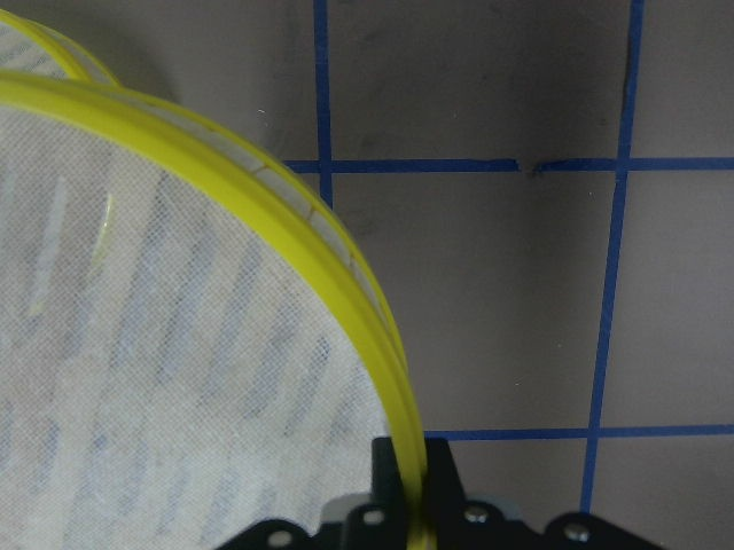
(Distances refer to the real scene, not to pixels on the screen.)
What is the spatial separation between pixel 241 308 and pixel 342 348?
0.122ft

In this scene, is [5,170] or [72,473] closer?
[5,170]

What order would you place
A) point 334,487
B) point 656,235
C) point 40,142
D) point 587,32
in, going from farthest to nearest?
point 656,235 > point 587,32 > point 334,487 > point 40,142

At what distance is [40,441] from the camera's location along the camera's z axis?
0.635ft

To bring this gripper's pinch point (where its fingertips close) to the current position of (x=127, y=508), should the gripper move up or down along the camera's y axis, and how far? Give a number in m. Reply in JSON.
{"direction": "down", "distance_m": 0.029}

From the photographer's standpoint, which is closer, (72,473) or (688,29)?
(72,473)

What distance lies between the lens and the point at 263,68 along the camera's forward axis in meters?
0.400

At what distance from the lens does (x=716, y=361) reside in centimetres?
46.5

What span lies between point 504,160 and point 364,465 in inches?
12.09

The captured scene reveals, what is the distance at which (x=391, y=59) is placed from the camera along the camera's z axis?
0.400m

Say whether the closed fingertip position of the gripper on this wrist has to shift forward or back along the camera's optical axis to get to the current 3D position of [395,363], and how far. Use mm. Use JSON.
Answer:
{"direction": "back", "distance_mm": 20}

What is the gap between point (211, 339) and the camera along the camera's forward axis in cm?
18.4

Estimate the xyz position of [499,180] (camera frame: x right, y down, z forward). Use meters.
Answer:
(0.100, -0.073, 0.424)

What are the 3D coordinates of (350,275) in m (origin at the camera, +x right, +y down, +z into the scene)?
(-0.006, 0.001, 0.136)

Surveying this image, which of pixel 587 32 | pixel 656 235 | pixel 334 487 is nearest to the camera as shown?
pixel 334 487

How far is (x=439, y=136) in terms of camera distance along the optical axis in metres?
0.415

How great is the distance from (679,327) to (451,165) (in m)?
0.245

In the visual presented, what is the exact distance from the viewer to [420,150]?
41.7 centimetres

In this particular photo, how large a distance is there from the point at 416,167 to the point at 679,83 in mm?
213

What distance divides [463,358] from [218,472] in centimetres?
29.8

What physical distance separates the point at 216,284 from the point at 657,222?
387 millimetres

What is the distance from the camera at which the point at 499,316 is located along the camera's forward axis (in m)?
0.451

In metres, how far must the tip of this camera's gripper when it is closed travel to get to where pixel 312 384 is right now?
0.044

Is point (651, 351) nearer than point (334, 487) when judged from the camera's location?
No

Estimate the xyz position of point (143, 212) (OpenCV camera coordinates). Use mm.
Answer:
(-74, -19, 169)

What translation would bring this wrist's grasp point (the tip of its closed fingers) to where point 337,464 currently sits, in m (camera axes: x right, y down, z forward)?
(-0.023, 0.006, 0.022)

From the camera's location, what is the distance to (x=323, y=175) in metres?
0.420
